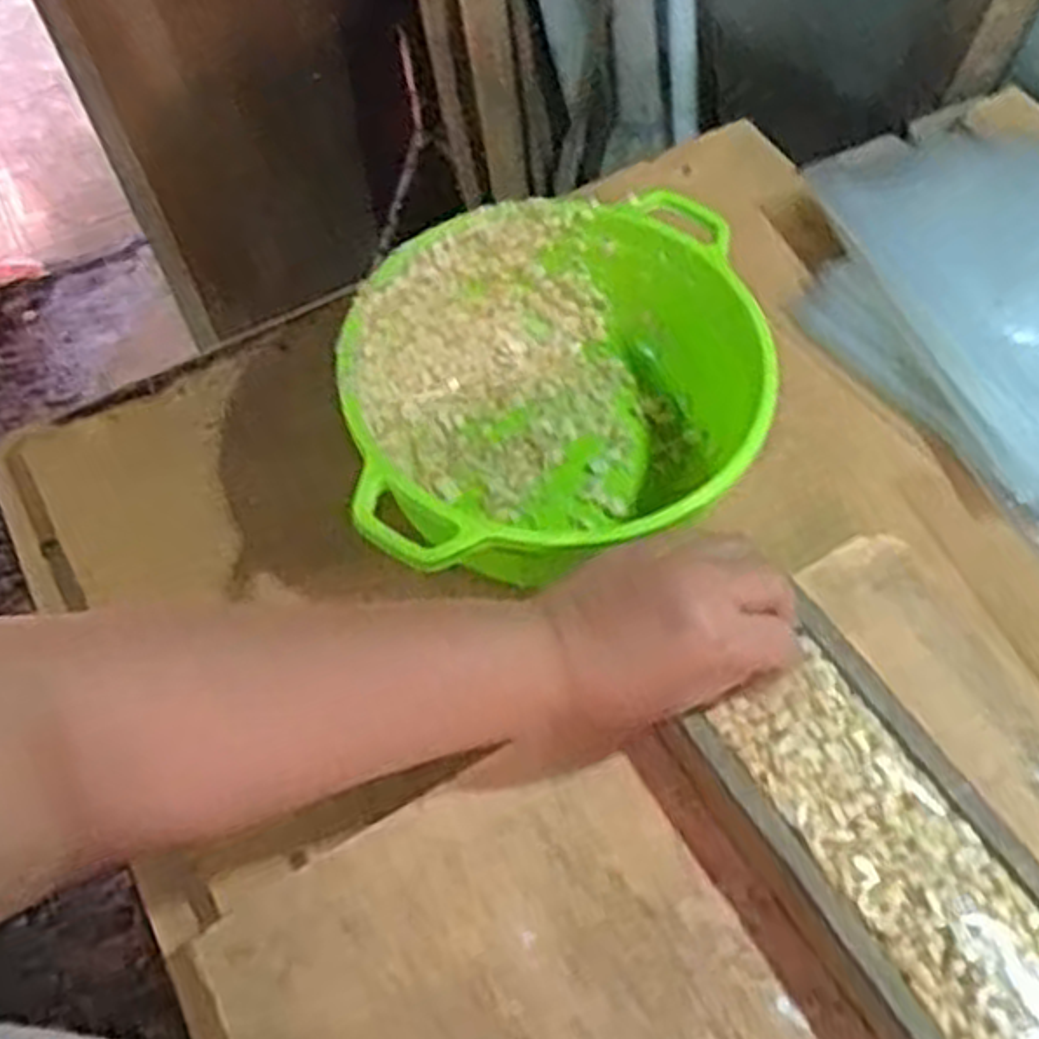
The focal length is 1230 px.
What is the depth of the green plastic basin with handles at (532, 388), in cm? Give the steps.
Edge pixels: (335, 388), (780, 388)
Actual size ≈ 23.0 cm
Apparent size = 780 − 335 = 445 px
Distance = focal length × actual size ÷ apparent size = 1230 × 23.0 ÷ 445 = 63.6 cm
